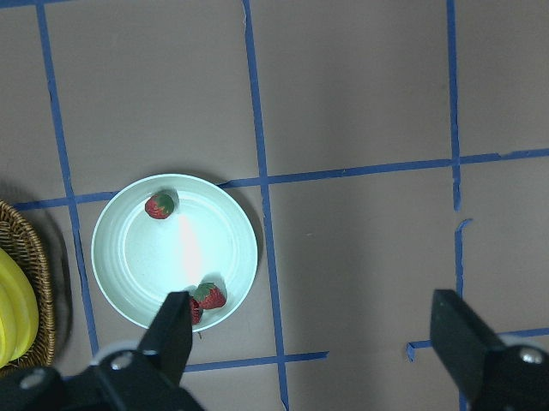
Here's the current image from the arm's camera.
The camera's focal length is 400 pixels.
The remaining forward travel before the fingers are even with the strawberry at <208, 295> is 296mm.
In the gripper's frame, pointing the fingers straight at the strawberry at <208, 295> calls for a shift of 105mm to the left and 135mm down.
